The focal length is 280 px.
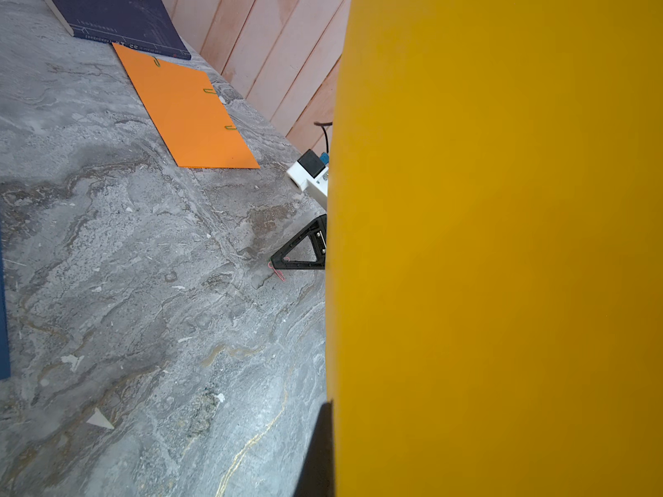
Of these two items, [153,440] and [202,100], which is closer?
[153,440]

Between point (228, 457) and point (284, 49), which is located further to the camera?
point (284, 49)

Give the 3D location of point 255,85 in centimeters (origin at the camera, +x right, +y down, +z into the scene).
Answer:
(-16.3, -32.7, 60.8)

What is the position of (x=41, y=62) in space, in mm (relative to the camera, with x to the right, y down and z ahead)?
(-346, -209, 343)

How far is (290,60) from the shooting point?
57.1 centimetres

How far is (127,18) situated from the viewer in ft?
1.548

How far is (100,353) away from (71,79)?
1.091 feet

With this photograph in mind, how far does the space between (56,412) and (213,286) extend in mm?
162

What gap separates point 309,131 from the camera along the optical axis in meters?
0.638

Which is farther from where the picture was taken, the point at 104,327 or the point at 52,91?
the point at 52,91

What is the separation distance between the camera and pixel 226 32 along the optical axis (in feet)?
1.868

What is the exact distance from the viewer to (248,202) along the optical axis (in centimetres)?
45.9

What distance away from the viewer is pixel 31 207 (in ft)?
0.854

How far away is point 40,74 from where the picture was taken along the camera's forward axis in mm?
334

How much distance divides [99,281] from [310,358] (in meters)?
0.249

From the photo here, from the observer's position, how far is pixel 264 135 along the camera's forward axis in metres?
0.601

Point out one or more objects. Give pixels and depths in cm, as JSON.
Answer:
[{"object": "reddish paperclip", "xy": [282, 278], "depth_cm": 42.1}]

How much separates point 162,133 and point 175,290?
235 mm
